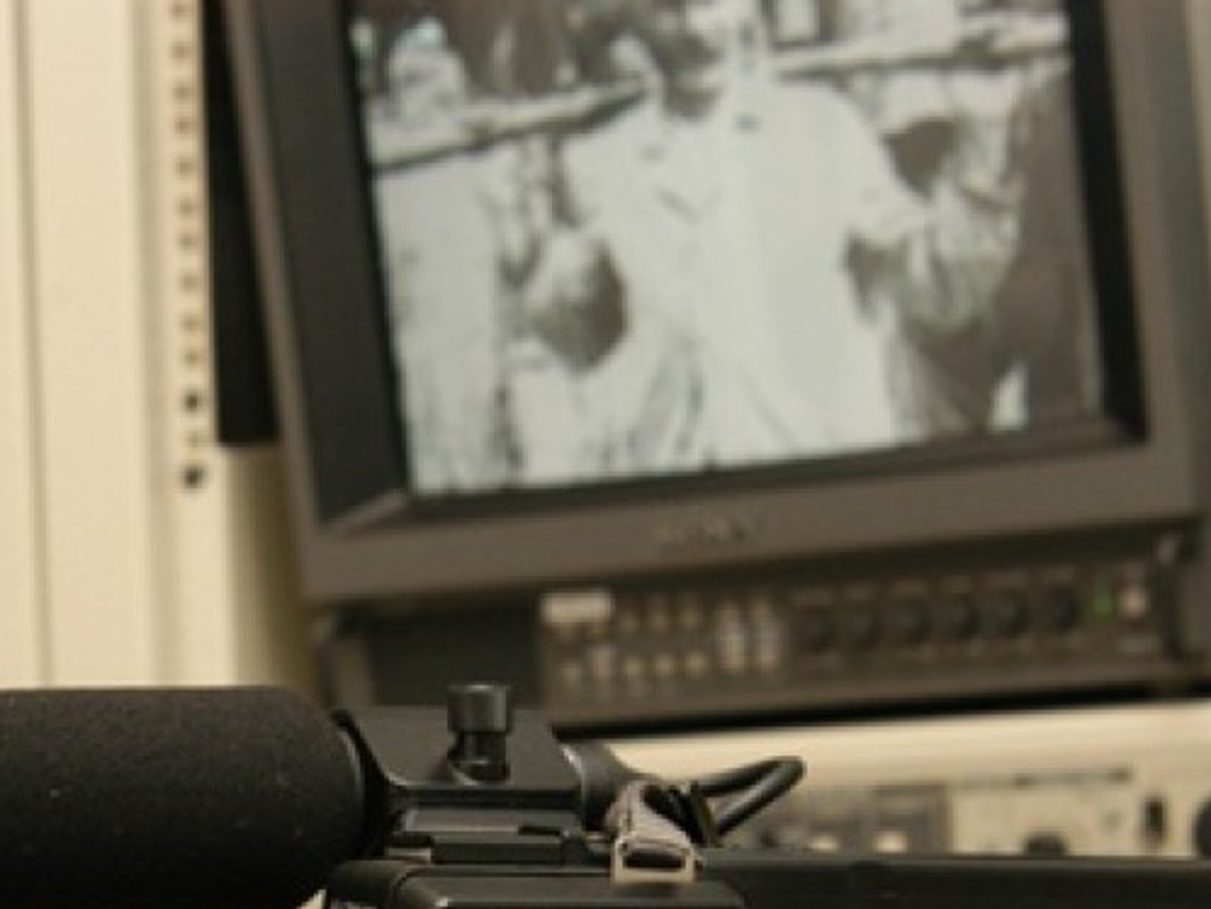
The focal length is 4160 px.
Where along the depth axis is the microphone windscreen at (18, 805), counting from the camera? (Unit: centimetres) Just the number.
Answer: 74.1
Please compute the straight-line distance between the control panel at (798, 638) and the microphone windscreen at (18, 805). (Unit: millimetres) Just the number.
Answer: 724
